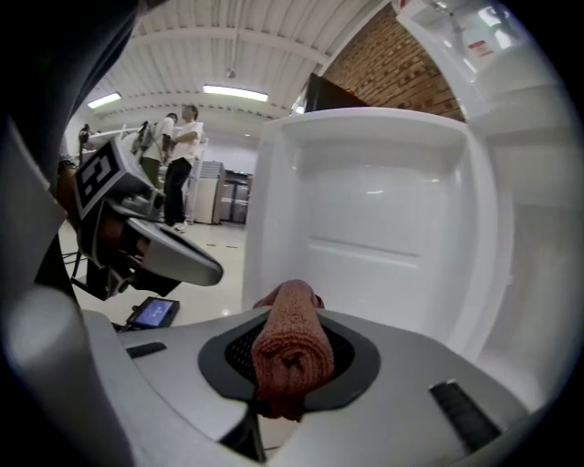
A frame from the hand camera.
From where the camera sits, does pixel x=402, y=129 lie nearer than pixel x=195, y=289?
Yes.
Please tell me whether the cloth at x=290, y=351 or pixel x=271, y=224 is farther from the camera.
Pixel x=271, y=224.
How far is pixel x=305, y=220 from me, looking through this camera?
18.8 cm.
